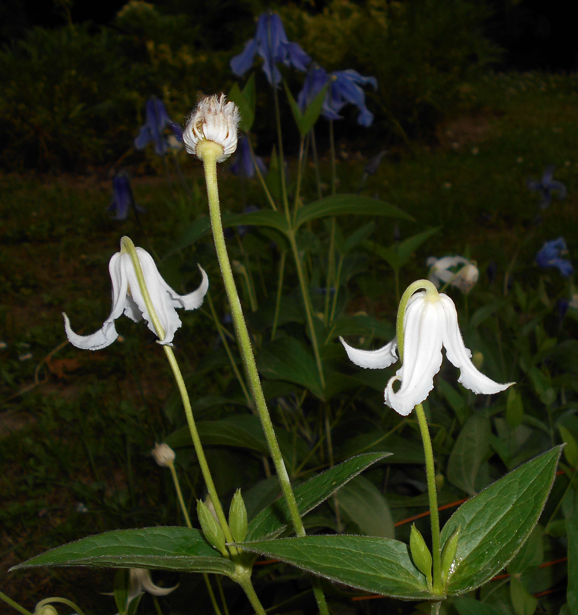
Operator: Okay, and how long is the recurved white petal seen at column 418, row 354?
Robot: 4.0 cm
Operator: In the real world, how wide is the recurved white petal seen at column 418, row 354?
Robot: 1.3 cm
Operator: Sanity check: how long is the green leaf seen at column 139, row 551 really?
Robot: 7.8 cm
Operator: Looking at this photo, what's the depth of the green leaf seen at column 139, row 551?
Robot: 28.7 cm
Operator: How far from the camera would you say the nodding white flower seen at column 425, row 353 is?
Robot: 26.8 cm
